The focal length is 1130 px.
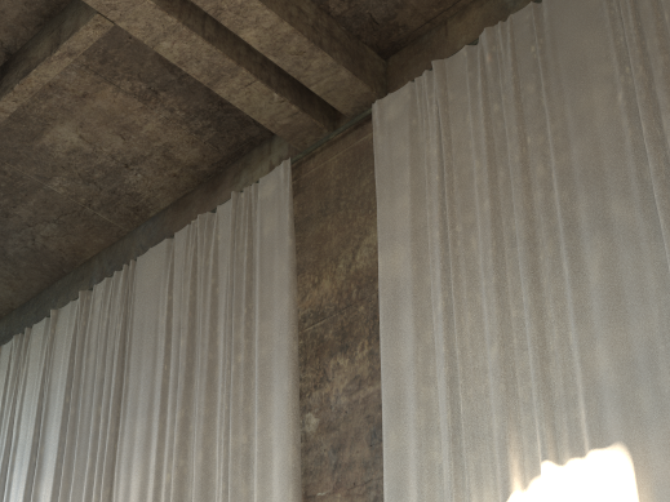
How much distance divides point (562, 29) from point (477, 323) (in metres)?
2.59

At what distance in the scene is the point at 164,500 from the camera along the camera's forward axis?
10489mm

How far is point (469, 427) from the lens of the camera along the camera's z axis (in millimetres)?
8255

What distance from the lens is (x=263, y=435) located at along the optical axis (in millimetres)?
9879

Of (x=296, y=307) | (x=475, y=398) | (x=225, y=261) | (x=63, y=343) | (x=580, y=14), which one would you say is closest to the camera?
(x=475, y=398)

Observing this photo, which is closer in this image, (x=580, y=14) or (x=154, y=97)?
(x=580, y=14)

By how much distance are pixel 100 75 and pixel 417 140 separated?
342 centimetres

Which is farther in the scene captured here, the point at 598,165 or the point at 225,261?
the point at 225,261

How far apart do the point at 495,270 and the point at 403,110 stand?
2.35 meters

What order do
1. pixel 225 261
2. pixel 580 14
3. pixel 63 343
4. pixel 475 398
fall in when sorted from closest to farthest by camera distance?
pixel 475 398
pixel 580 14
pixel 225 261
pixel 63 343

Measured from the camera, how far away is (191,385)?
11.1 m

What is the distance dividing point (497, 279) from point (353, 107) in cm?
310

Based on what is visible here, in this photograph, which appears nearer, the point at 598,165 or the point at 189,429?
the point at 598,165

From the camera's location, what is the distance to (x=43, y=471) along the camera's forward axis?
1231 centimetres

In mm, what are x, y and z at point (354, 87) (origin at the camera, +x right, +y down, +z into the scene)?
(180, -1534, 10914)

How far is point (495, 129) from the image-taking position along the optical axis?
956 centimetres

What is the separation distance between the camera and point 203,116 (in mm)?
12006

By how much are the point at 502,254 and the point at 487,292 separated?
0.37m

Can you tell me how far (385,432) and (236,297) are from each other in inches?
109

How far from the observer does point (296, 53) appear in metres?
10.6

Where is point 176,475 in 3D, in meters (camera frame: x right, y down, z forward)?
(-1.49, 2.10, 10.45)

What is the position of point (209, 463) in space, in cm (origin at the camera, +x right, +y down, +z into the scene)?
(-115, 196, 1028)

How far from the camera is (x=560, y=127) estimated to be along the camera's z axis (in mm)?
9014
